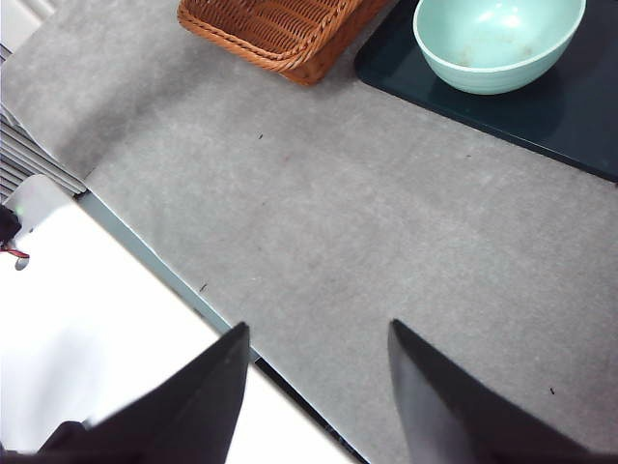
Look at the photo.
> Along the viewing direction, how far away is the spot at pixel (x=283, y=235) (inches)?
14.8 in
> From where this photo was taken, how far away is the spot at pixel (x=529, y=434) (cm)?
7.0 cm
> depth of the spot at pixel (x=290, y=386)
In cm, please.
32.7 cm
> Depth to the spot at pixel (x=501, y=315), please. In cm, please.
29.6 cm
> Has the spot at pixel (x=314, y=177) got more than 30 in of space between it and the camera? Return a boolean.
false
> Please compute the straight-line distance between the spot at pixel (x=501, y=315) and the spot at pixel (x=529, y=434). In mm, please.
245 mm
